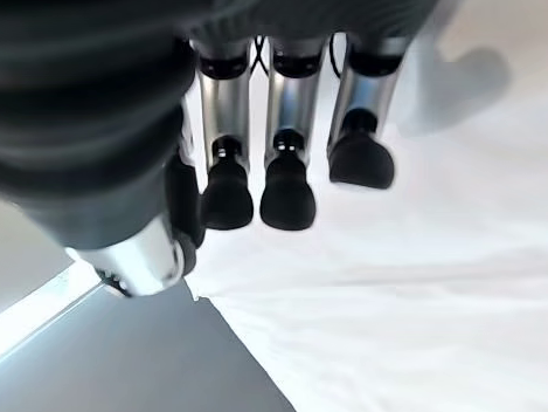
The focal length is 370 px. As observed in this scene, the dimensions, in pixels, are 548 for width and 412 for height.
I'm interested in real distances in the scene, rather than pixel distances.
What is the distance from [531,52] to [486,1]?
18 millimetres

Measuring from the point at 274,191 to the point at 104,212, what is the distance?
0.222 feet

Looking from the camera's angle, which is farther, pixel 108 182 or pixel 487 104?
pixel 487 104

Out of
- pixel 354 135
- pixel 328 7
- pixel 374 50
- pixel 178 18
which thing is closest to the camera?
pixel 178 18

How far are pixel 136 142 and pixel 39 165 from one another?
0.052 ft

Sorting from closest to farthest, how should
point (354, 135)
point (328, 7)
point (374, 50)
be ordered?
point (328, 7) → point (374, 50) → point (354, 135)

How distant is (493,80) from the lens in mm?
121

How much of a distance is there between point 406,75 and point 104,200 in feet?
0.37

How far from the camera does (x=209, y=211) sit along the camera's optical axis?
0.12 m

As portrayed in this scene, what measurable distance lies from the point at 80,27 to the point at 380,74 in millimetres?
92

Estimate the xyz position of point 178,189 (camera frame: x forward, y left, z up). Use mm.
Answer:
(124, 33, 6)

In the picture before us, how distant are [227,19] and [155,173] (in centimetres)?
3.8

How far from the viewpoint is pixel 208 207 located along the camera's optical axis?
0.398 feet

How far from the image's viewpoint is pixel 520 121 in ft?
0.41

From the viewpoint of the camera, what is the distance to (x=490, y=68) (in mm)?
120

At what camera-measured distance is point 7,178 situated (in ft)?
0.19

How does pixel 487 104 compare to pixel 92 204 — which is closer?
pixel 92 204

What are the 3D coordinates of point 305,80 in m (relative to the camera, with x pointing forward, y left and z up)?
(0.125, -0.010, 0.042)

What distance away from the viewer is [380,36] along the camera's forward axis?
0.10 m

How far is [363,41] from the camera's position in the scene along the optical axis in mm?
102

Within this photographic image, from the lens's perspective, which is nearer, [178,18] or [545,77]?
[178,18]

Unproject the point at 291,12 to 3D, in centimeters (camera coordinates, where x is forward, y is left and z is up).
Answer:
(8.3, -0.4, 4.2)

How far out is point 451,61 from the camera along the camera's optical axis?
12.6 centimetres
